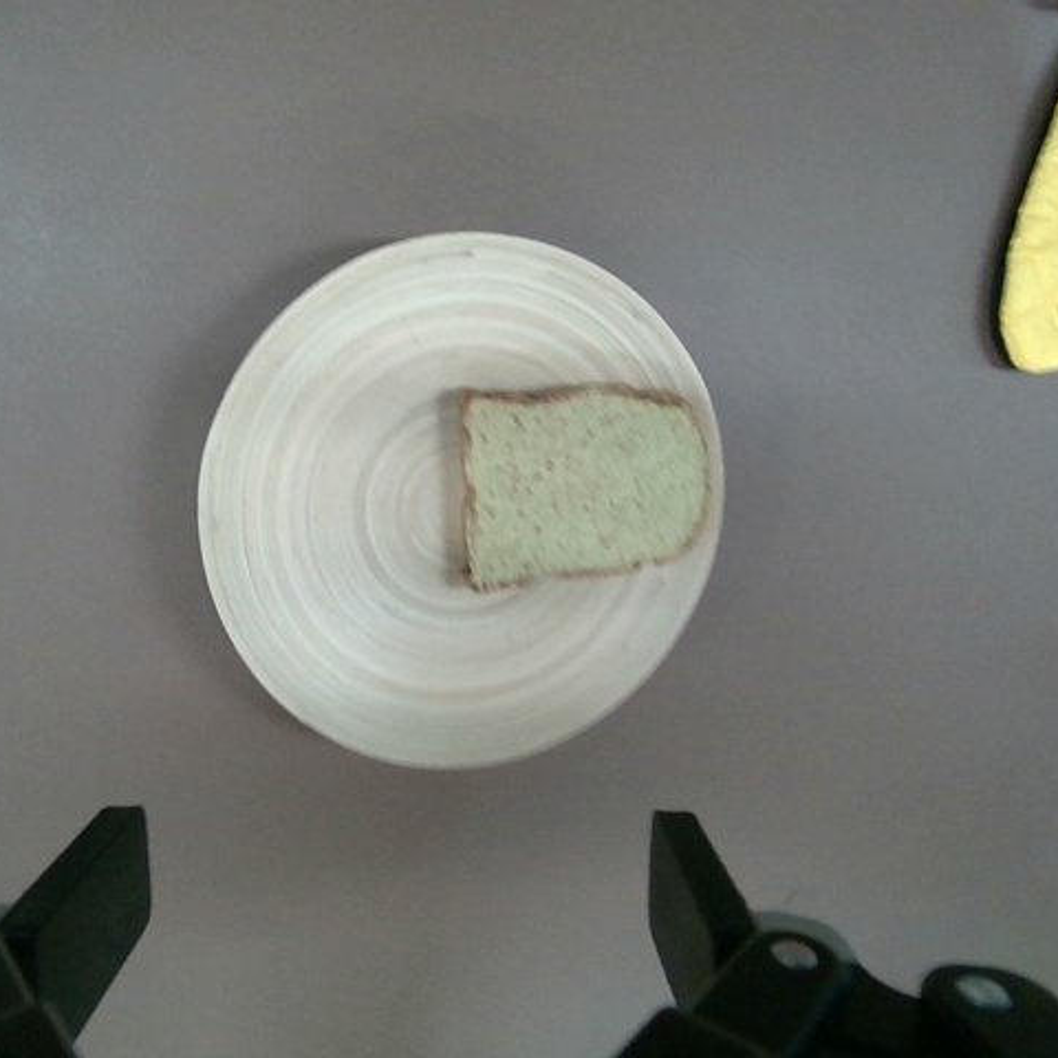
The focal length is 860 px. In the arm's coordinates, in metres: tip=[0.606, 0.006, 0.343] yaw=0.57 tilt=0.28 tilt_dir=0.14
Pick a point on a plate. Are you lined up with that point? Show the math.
Plate: at (333, 508)
Going straight down, the gripper lands at: (286, 542)
Offset right in the picture ≈ 0.027 m
Offset up in the picture ≈ 0.016 m
Picture right, in the arm's axes = (cos(yaw), sin(yaw)) = (cos(0.57), sin(0.57)) = (0.842, 0.540)
Picture up, in the arm's axes = (-sin(yaw), cos(yaw)) = (-0.540, 0.842)
Move = offset right · picture right + offset up · picture up = 0.027 · (0.842, 0.540) + 0.016 · (-0.540, 0.842) = (0.014, 0.028) m
Goal = tip + move = (0.606, 0.006) + (0.014, 0.028) = (0.620, 0.034) m
Distance to move = √(0.014² + 0.028²) = 0.031 m
Lined up (within 0.02 m)? 0.031 ≥ 0.02, so no
